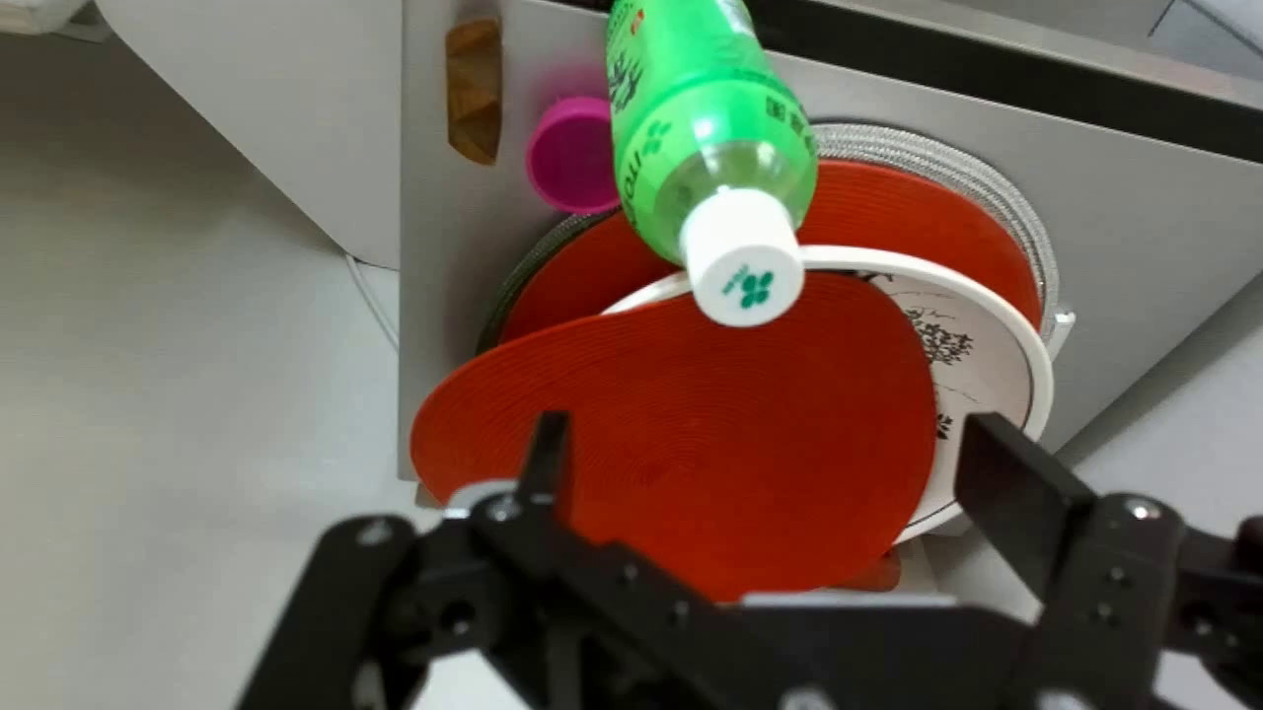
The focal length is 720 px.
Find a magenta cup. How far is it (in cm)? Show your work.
Position in the image: (571, 157)
Edges: (563, 99), (575, 213)
Apparent span = √((575 − 563)² + (213 − 99)²) = 115 px
True span ≈ 5.7 cm
Distance = focal length × true span ÷ apparent span = 720 × 5.7 ÷ 115 = 35.7 cm
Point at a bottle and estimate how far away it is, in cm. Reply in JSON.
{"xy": [706, 117], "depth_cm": 21.1}
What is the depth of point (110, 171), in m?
0.801
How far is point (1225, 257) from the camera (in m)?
0.459
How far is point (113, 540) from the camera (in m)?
0.577
